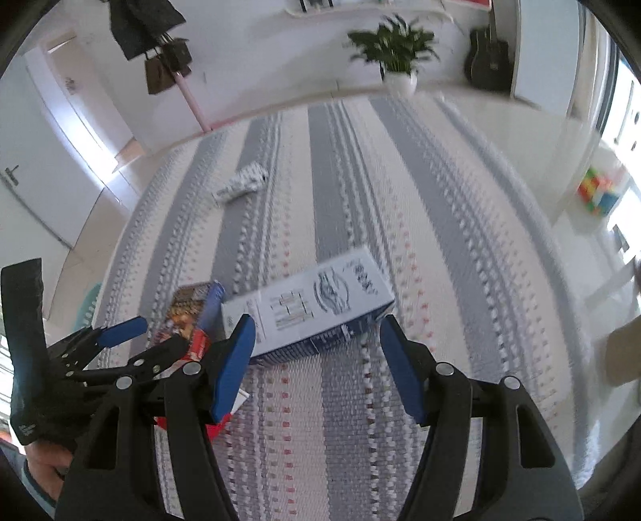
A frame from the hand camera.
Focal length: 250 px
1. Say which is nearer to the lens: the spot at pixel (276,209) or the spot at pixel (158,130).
spot at pixel (276,209)
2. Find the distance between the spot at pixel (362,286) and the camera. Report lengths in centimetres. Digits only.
17.3
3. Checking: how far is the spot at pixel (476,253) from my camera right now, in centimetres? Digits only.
21.2
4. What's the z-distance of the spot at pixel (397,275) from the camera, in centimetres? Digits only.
21.8
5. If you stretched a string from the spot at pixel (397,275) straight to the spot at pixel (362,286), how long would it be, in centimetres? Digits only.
6.1
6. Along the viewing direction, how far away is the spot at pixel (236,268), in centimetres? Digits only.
26.0
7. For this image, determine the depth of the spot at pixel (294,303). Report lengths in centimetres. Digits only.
17.5
